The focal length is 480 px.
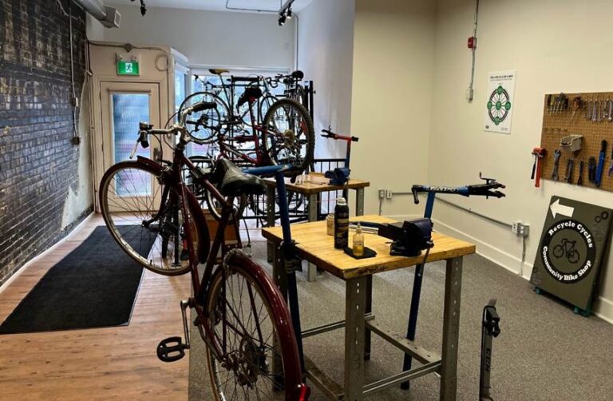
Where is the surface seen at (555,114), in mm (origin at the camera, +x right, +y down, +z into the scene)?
(1874, -645, 3641)

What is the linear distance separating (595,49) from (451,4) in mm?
1965

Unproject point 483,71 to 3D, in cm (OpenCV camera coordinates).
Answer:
(165, -120, 451)

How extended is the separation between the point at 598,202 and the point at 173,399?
2992 millimetres

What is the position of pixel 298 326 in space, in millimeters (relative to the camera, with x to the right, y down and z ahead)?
(-31, 520, 2004)

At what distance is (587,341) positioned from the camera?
2896mm

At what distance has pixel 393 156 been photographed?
5395 mm

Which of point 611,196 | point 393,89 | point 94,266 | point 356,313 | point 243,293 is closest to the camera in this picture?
point 356,313

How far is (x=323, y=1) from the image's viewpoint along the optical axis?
20.4 feet

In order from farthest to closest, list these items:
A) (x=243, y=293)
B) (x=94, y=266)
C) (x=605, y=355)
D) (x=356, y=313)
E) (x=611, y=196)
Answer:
(x=94, y=266) > (x=611, y=196) > (x=605, y=355) > (x=243, y=293) > (x=356, y=313)

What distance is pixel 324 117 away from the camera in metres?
6.38

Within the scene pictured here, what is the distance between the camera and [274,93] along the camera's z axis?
8094 mm

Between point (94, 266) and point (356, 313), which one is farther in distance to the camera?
point (94, 266)

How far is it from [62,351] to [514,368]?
2443 mm

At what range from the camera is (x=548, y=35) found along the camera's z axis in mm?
3727

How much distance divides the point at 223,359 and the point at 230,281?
31cm

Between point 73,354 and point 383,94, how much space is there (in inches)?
153

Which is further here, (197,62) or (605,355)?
(197,62)

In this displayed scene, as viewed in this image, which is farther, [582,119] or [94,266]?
[94,266]

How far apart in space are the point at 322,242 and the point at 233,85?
16.0ft

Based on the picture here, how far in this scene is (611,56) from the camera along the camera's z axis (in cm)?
318

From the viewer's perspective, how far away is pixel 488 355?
5.80 feet

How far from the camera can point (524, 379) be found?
2.46 meters
